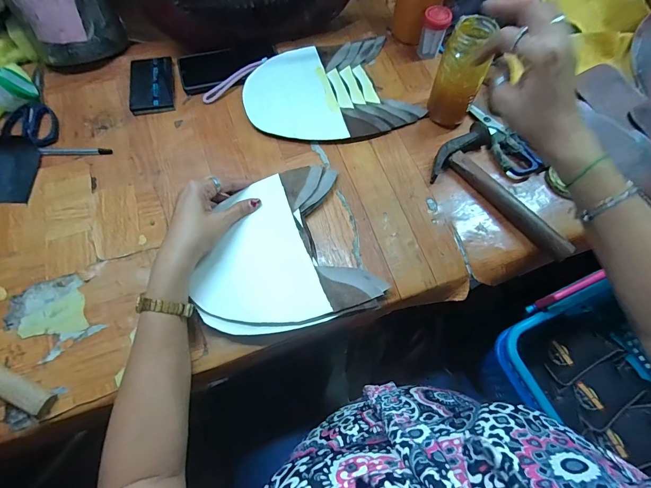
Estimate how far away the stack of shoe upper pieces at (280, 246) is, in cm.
43.4
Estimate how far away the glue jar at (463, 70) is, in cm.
49.4
